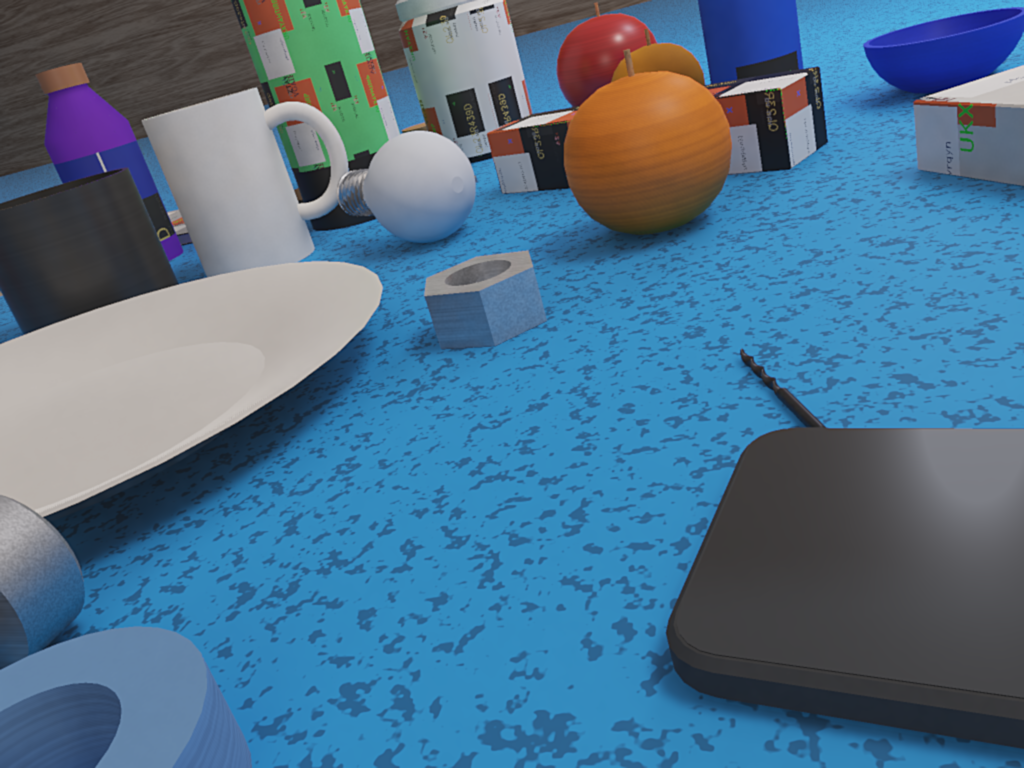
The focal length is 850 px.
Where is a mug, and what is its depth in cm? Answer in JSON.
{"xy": [241, 179], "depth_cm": 46.8}
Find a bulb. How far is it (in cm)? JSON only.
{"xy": [413, 187], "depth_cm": 41.7}
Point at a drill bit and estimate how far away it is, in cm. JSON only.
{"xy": [783, 394], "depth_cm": 20.2}
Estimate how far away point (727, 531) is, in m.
0.15
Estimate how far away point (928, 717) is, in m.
0.11
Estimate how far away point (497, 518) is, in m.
0.19
